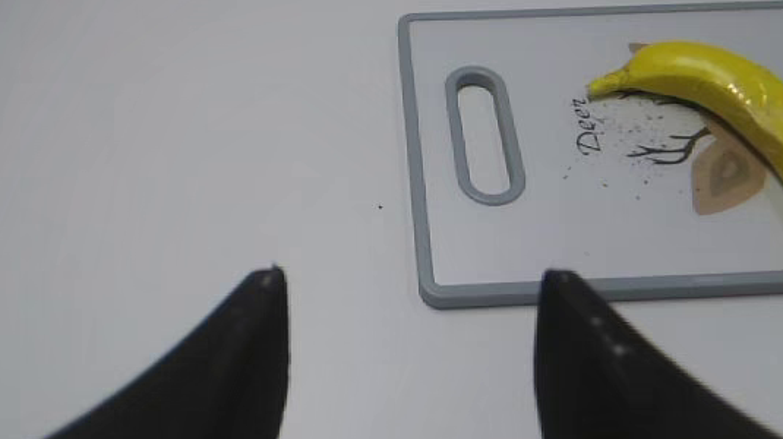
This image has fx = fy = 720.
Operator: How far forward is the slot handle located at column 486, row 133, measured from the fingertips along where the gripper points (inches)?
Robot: Approximately 12.9 in
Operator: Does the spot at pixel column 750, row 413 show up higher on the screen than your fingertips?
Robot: No
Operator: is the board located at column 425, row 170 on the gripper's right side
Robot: Yes
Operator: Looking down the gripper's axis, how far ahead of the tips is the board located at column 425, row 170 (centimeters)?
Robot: Approximately 30.0 cm
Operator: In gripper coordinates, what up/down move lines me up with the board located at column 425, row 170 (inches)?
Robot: Down: 4.0 in
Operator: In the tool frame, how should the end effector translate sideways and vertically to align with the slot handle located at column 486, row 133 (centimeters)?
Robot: Right: 5.2 cm, down: 8.8 cm
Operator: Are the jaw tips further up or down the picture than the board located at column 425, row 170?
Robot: Down
